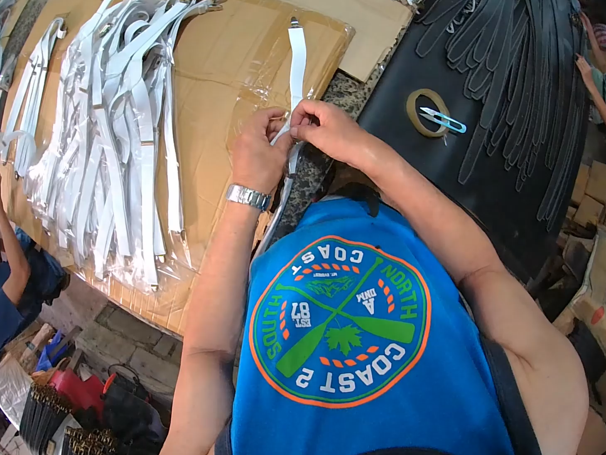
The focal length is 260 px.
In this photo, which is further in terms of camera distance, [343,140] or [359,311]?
[343,140]

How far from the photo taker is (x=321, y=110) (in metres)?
0.32

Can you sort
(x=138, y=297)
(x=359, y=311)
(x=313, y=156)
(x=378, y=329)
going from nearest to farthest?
(x=378, y=329), (x=359, y=311), (x=313, y=156), (x=138, y=297)

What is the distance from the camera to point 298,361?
0.674ft

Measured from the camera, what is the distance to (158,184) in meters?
0.43

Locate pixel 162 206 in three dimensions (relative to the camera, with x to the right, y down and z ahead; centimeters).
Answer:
(-27.3, -4.3, 44.7)

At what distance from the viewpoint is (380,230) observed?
323 millimetres

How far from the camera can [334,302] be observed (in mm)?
254

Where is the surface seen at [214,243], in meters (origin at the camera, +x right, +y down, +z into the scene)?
(-0.117, 0.021, 0.325)

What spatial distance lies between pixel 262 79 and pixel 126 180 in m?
0.32

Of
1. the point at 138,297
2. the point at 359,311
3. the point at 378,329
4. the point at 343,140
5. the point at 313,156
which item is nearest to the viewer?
the point at 378,329

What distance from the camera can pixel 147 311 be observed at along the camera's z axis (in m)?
0.54

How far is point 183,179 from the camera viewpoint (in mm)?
431

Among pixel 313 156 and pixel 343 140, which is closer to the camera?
pixel 343 140

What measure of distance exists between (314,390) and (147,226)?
17.32 inches

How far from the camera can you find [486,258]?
0.887 feet

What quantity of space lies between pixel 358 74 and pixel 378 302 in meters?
0.38

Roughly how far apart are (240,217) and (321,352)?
0.19 metres

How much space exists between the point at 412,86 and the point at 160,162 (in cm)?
52.9

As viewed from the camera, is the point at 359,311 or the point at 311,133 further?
the point at 311,133

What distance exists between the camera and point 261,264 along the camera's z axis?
1.121ft

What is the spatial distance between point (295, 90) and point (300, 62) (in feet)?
0.17

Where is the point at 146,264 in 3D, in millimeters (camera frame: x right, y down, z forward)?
(-336, 77, 470)
